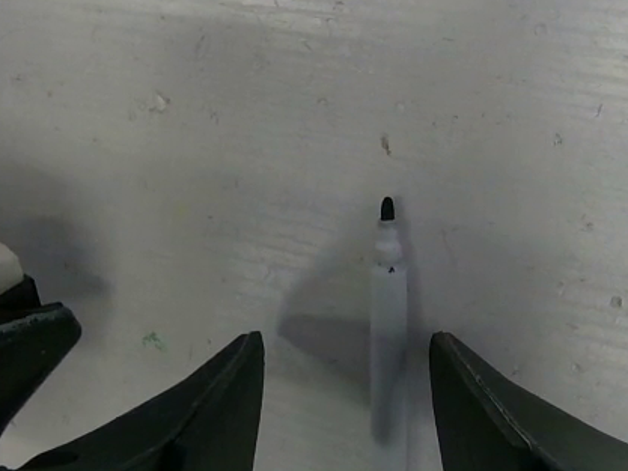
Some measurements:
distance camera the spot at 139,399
0.182 metres or so.
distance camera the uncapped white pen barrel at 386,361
0.155 metres or so.
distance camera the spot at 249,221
0.156 metres or so.
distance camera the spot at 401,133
0.139 metres or so.
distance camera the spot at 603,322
0.137 metres or so.
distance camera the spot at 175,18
0.148 metres or so.
